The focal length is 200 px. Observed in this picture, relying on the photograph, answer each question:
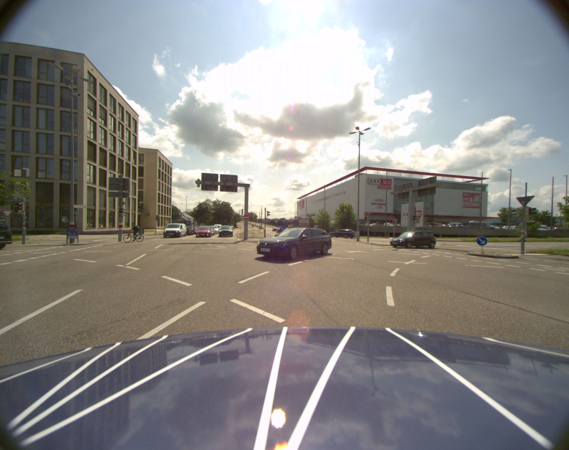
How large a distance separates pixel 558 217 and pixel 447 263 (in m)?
59.6

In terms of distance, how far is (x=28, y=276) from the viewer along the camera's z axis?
6301 millimetres

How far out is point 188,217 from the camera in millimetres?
33422

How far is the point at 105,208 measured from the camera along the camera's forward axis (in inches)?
1381

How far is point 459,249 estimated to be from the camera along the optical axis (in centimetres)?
1623

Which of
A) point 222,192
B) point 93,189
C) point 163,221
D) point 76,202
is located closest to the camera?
point 222,192

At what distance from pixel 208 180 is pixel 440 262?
65.6ft

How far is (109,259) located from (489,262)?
18.9 metres

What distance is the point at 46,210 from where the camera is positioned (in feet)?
95.0

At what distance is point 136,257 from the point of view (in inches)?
395

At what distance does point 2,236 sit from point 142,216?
51308mm

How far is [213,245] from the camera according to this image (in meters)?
15.7

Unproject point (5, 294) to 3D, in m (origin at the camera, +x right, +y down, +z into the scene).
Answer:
(-6.59, 1.59, 4.70)

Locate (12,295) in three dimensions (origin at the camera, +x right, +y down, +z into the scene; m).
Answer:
(-6.45, 1.60, 4.72)

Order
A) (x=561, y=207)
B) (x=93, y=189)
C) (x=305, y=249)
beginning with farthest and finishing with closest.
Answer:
(x=561, y=207), (x=93, y=189), (x=305, y=249)

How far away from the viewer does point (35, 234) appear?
2589 cm

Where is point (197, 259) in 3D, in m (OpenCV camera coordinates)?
(-4.26, 1.53, 9.61)

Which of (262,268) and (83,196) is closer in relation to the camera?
(262,268)

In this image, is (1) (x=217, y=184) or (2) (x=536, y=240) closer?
(1) (x=217, y=184)

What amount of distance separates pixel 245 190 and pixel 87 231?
28441 millimetres

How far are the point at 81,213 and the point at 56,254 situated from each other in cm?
2619

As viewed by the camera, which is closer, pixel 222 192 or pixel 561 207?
pixel 222 192

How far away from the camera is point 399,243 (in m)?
17.6
